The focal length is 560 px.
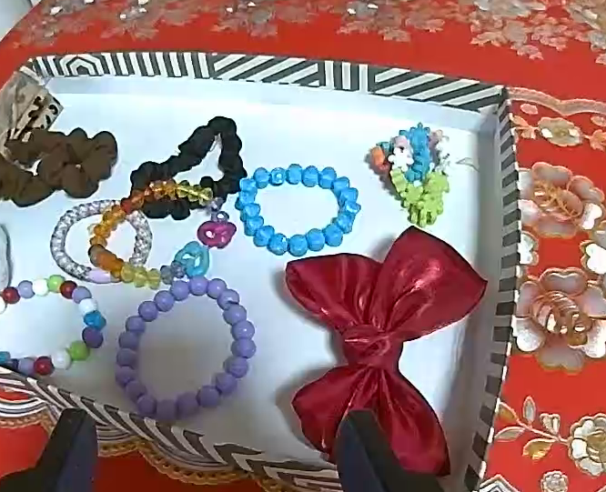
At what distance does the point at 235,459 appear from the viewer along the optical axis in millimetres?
193

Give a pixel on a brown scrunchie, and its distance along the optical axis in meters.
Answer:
(67, 164), 0.304 meters

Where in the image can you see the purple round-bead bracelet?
(186, 350)

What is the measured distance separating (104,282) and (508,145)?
0.711 feet

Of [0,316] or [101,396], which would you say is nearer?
[101,396]

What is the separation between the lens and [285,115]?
0.341 m

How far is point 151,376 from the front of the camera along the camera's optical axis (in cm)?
23.6

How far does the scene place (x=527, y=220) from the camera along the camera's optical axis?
28.5 cm

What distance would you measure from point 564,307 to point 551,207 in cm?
6.4

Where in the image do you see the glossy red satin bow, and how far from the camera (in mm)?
[377, 327], 225 mm

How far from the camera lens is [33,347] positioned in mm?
248

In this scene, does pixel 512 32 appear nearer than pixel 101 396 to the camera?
No

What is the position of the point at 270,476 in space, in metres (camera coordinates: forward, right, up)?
(0.203, -0.011, -0.088)

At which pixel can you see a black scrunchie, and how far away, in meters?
(191, 158), 0.315 meters

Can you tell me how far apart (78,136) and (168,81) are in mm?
75

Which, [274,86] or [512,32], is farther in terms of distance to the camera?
[512,32]

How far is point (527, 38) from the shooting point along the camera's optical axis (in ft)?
1.312

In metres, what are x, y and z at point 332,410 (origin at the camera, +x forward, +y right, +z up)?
(0.201, 0.012, -0.060)

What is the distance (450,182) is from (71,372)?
21.7 centimetres

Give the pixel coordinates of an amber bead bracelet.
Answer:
[126, 241]

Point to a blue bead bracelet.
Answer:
(299, 209)

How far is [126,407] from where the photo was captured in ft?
0.739

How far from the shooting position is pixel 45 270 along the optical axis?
27.8cm
